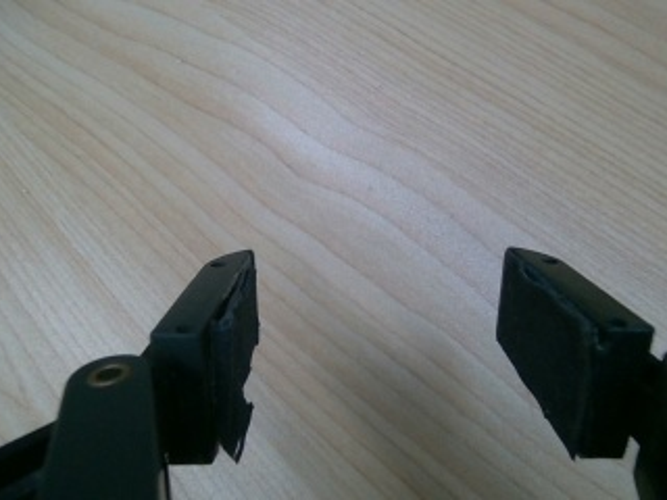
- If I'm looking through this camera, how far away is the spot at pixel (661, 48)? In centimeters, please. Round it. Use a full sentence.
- The range from the camera to the spot at pixel (661, 48) is 16 centimeters.
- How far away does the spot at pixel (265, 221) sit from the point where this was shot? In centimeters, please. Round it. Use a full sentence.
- The spot at pixel (265, 221) lies at roughly 15 centimeters from the camera.
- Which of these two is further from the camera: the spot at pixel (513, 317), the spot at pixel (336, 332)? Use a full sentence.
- Comparing the spot at pixel (336, 332) and the spot at pixel (513, 317), the more distant object is the spot at pixel (336, 332).
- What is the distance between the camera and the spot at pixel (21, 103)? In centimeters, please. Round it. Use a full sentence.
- Relative to the camera, the spot at pixel (21, 103) sits at a depth of 17 centimeters.
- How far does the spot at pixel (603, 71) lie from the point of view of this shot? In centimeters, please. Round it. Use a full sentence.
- In camera coordinates, the spot at pixel (603, 71) has a depth of 16 centimeters.
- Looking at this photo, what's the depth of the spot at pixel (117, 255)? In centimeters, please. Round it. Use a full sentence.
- The z-distance from the camera to the spot at pixel (117, 255) is 15 centimeters.
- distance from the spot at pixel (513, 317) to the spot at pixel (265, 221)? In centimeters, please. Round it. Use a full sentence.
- The distance separating the spot at pixel (513, 317) and the spot at pixel (265, 221) is roughly 9 centimeters.
